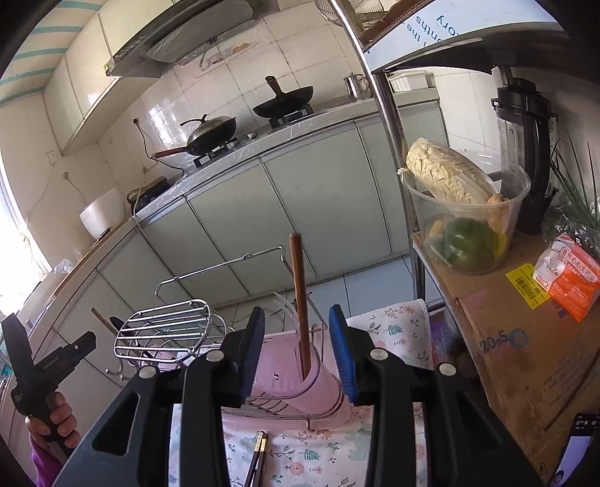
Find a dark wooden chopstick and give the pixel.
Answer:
(299,295)

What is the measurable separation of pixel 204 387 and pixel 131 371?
1046mm

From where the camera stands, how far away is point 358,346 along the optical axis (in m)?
0.09

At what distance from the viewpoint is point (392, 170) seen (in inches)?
32.44

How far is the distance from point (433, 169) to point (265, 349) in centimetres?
36.4

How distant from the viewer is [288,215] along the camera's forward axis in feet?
3.17

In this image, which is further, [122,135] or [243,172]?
[122,135]

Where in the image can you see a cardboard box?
(525, 337)

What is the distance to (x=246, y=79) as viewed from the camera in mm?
1044

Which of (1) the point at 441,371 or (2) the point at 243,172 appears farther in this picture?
(2) the point at 243,172

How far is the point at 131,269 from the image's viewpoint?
2.980 ft

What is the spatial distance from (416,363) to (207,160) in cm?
123.5

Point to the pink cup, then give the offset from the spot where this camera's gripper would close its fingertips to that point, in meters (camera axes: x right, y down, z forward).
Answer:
(322, 386), offset (0.021, 0.086, 0.063)

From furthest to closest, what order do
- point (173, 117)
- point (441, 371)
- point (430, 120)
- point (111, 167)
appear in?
point (111, 167)
point (173, 117)
point (430, 120)
point (441, 371)

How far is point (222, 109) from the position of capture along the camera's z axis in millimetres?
1147

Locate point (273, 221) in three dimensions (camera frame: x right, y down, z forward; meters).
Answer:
(-0.111, -0.145, 0.985)

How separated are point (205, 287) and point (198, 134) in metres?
0.83

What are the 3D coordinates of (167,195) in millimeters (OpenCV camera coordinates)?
(-599, -271, 904)

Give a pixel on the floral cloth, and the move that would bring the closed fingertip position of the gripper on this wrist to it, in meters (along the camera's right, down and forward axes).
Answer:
(390, 326), offset (0.140, 0.073, 0.197)

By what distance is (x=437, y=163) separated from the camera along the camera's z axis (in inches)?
12.25

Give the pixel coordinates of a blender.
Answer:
(525, 149)

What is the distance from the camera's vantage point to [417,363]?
0.863ft
